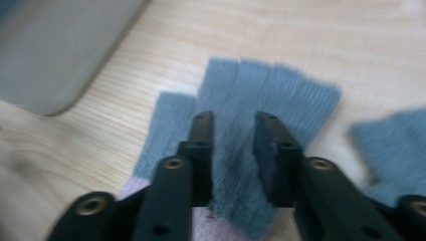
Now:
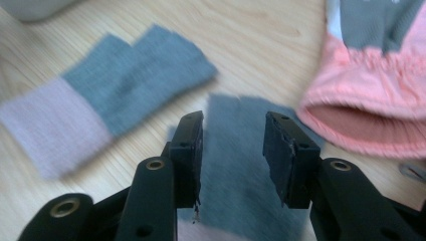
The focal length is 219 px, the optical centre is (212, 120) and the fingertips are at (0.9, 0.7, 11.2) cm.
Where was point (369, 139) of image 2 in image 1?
out of view
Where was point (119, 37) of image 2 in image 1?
[178, 92]
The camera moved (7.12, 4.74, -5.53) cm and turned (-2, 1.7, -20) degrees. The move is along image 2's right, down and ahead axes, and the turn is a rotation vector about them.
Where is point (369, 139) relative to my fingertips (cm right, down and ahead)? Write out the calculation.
Same point in image 1: out of view, so can't triangulate
Depth by eye ≈ 14.8 cm
Right of the camera = (x − centre x) × depth / focal length = (369 − 212) × 14.8 / 219 = 10.6 cm
Down from the camera = (y − centre y) × depth / focal length = (139 − 120) × 14.8 / 219 = 1.3 cm
Offset = (right, down, depth) − fingertips = (10.6, 1.3, 14.8) − (0.9, 0.7, 11.2) = (9.7, 0.6, 3.6) cm
If I closed now, would that point be between the fingertips? no
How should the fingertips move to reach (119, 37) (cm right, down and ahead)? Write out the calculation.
Same point in image 1: (178, 92)
Lens distortion: small
Without the rotation = (178, 92) rotated by (2, -1.7, 20) degrees = (184, 73)
Shift in x = 184 − 119 = 65 px
Pixels from centre = 184 − 212 = -28 px
Depth = (focal length × move right − pixels from centre × move ahead) / shift = (219 × 7.12 − (-28) × (-5.53)) / 65 = (1559.28 − 154.84) / 65 = 1404.44 / 65 = 21.6 cm
Right of the camera ≈ -9.3 cm
Down from the camera ≈ -8.2 cm
Offset = (right, down, depth) − fingertips = (-9.3, -8.2, 21.6) − (0.9, 0.7, 11.2) = (-10.2, -8.9, 10.4) cm
If I closed now, would that point be between the fingertips? no
